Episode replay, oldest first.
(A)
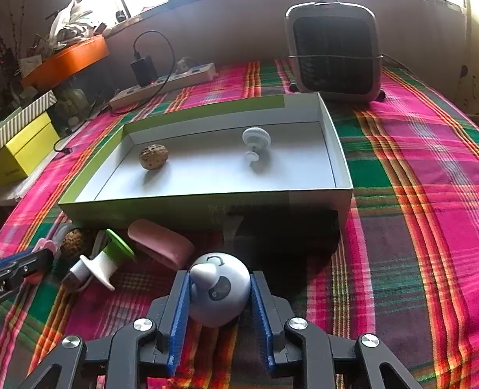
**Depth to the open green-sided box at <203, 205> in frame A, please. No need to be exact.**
146 millimetres

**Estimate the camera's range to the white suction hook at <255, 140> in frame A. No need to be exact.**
214 millimetres

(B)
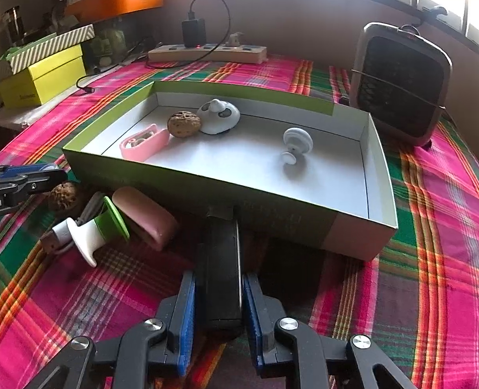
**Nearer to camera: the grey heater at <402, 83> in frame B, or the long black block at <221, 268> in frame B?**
The long black block

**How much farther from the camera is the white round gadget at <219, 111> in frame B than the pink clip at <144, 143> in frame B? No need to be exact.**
33 millimetres

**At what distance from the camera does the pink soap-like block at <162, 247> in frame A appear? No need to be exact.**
140 millimetres

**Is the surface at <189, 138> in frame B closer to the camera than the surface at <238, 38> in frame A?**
Yes

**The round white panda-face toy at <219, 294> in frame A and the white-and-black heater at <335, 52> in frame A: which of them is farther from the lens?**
The white-and-black heater

